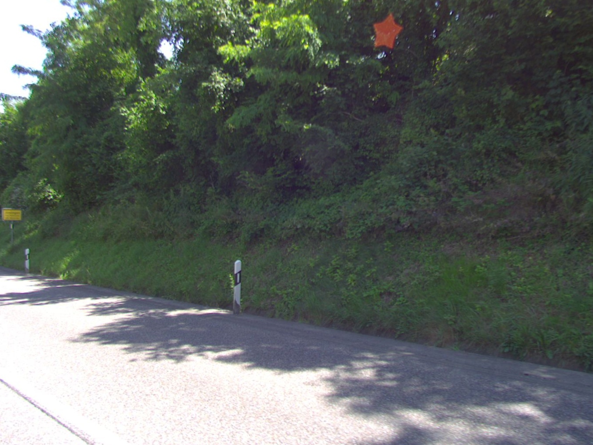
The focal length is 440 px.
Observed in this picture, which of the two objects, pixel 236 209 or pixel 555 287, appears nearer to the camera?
pixel 555 287

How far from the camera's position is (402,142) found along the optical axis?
10707 millimetres

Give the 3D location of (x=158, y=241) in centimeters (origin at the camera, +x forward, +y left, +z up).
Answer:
(1478, 468, -61)

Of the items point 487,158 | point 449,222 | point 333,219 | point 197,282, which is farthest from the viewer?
point 197,282

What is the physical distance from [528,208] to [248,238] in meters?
6.74

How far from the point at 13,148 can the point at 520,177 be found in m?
44.8

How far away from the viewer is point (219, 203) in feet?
47.1

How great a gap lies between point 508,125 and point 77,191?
935 inches

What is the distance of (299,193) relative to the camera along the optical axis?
12.5m

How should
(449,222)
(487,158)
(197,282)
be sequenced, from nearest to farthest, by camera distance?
(449,222)
(487,158)
(197,282)

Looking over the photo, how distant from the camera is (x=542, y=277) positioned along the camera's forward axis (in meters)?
6.23

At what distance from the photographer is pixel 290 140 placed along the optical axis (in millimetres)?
11764

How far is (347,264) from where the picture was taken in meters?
8.53

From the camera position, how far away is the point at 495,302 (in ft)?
20.6

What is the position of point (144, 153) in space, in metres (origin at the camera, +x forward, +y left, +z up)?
(16.03, 5.57, 2.44)

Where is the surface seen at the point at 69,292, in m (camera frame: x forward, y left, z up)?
(11.89, 6.25, -1.87)

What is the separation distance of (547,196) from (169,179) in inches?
502

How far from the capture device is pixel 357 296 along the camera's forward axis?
25.1 ft

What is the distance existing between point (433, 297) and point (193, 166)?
10584mm

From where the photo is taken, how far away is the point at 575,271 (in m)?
6.11

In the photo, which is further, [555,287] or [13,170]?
[13,170]

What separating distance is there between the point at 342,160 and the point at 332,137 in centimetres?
103

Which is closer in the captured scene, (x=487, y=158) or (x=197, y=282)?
(x=487, y=158)
